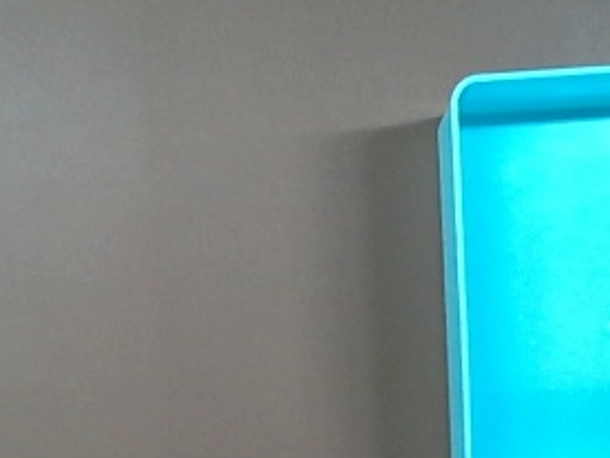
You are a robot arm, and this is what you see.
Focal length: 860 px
Quick one: depth of the point at (71, 136)?
580 mm
In the actual world, the point at (127, 67) is how far from the point at (337, 386)?
256 mm
How far away from the viewer does the point at (109, 180) sit?
581 mm
The point at (292, 454) and the point at (71, 136): distance?
264 mm
Please tell me the depth of the point at (292, 454) as seen from the camera.
586 mm
What is the distance between the point at (553, 423) and the point at (109, 180), measured point to point?
348 mm
Need depth of the point at (127, 67) from the camera.
580 mm
